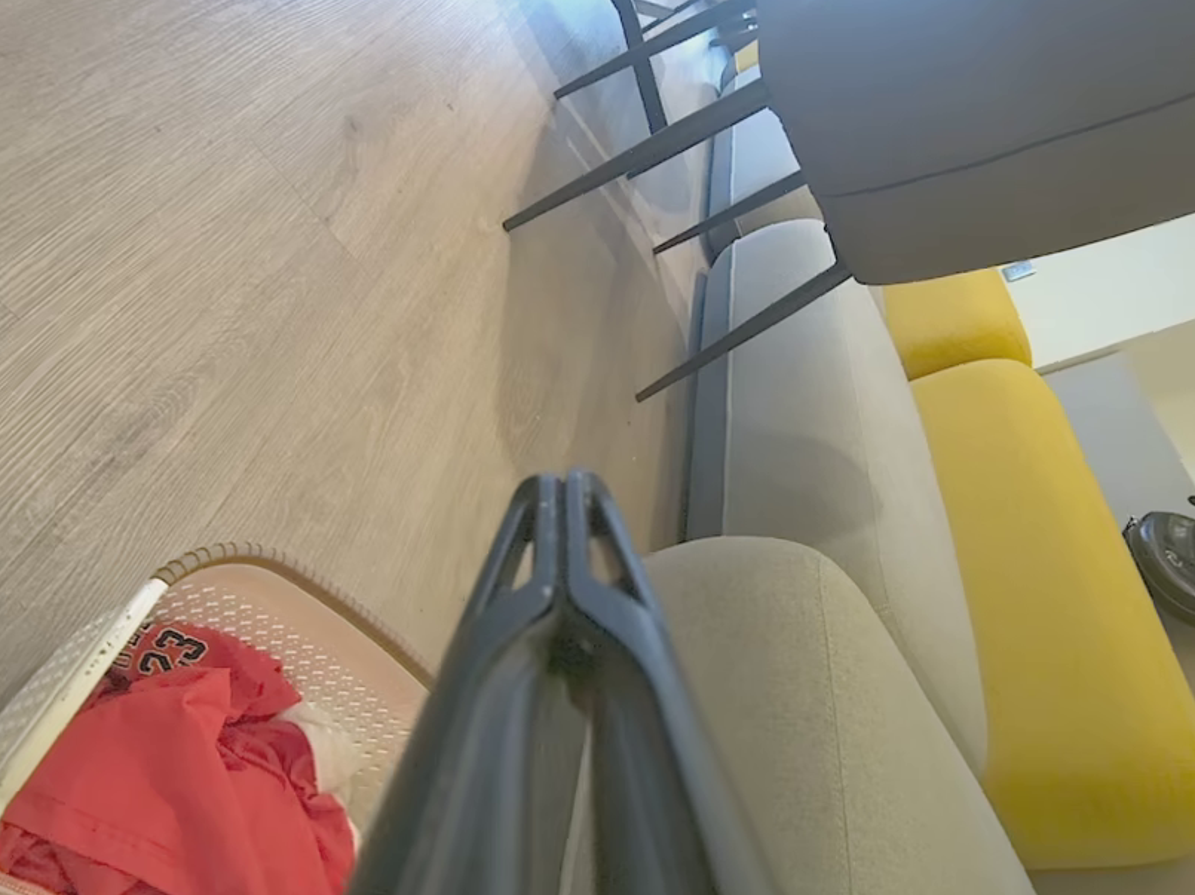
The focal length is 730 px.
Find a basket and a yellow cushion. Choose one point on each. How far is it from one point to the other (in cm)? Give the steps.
Basket: at (236, 591), depth ≈ 42.3 cm
Yellow cushion: at (1100, 781), depth ≈ 117.2 cm
Gap across the image ≈ 119.4 cm
Depth gap = 117.2 - 42.3 = 74.9 cm
Straight-line distance = sqrt(gap across the image^2 + depth gap^2) = sqrt(119.4^2 + 74.9^2) = 140.9 cm
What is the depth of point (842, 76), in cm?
89.0
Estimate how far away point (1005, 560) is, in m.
1.514
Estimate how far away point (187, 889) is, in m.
0.371
